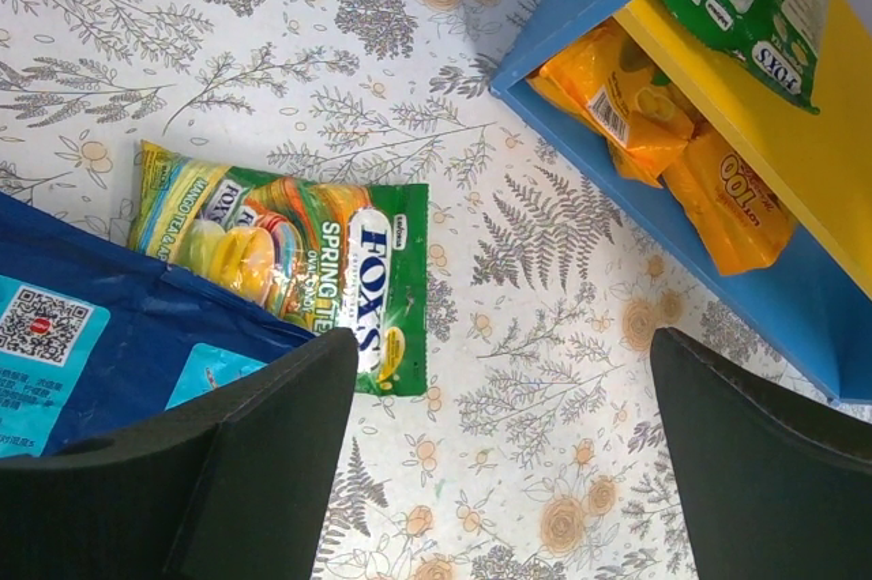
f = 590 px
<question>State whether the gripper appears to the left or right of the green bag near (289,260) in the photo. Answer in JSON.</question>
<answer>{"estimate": "right"}</answer>
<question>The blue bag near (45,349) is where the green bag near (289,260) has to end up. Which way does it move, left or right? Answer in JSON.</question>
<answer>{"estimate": "left"}</answer>
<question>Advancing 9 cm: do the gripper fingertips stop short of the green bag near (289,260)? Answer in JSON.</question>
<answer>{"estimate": true}</answer>
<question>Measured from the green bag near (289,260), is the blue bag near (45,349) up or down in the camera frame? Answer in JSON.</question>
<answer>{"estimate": "down"}</answer>
